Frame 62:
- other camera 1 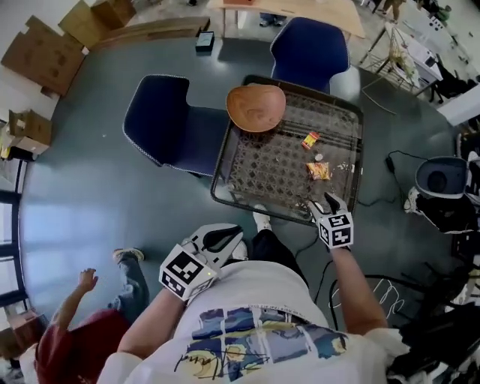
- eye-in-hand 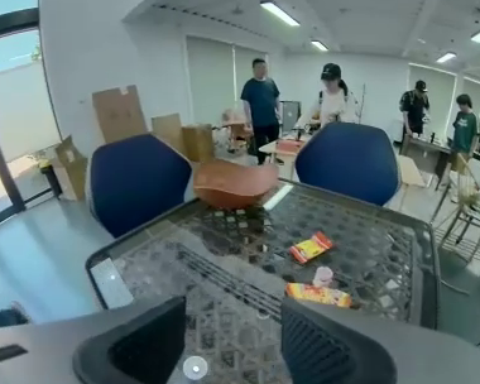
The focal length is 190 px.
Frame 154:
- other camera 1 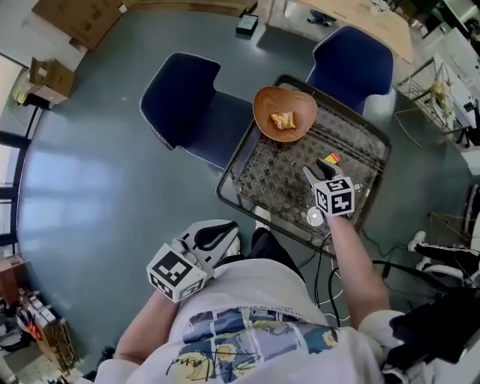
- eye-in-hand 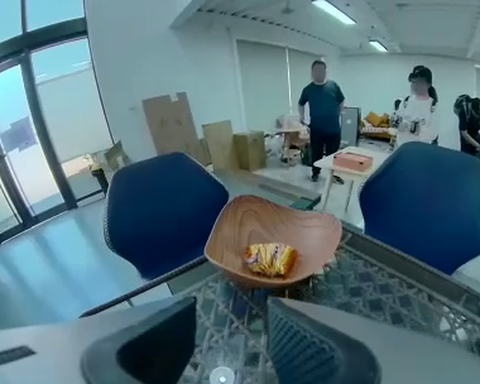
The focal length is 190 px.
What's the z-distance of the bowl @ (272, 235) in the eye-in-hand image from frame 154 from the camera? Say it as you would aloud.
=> Seventeen inches.
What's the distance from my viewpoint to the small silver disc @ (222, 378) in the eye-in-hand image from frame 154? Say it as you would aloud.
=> Seven inches.
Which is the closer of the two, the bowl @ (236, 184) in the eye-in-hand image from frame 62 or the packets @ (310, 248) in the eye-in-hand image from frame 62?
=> The packets.
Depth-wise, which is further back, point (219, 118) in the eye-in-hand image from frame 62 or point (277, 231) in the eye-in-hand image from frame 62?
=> Point (219, 118) in the eye-in-hand image from frame 62.
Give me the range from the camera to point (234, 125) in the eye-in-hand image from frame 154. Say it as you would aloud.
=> One hundred forty-five inches.
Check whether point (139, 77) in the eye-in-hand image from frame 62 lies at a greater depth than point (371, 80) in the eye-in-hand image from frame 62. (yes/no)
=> No.
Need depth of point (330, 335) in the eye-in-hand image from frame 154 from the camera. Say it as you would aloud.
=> Two inches.
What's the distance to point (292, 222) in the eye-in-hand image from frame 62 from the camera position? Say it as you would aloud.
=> Eighteen inches.
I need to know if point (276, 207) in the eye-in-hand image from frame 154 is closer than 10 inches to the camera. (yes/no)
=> No.
